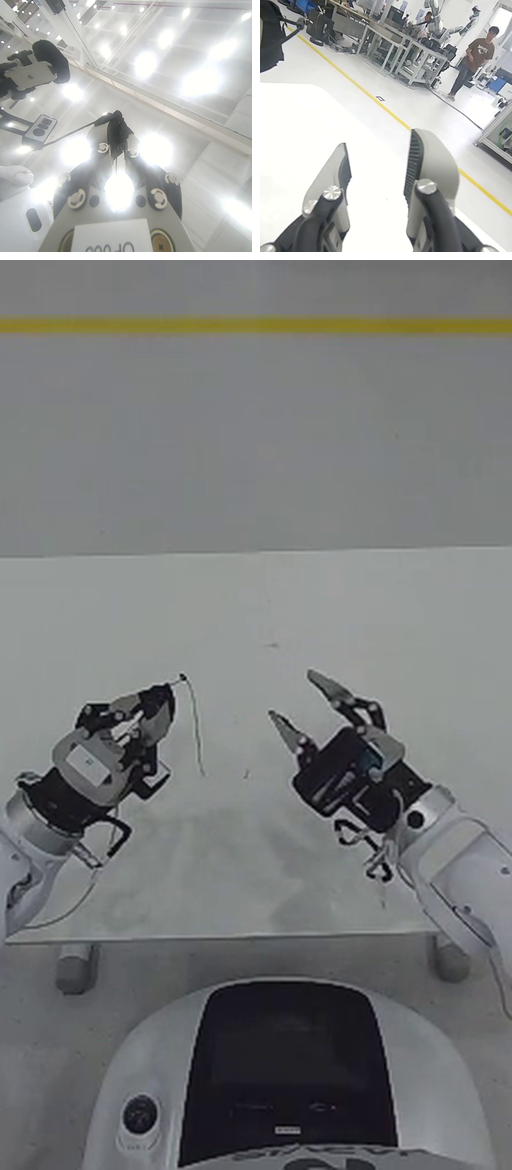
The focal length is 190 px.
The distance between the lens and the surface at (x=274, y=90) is 2 ft.
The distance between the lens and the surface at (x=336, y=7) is 12 ft.
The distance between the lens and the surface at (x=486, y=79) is 21 ft.
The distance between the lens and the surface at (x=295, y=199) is 1 ft.
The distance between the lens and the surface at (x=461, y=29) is 14 ft.
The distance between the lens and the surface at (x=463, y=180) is 7 ft.
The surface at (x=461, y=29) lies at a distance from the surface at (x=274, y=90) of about 15 ft.
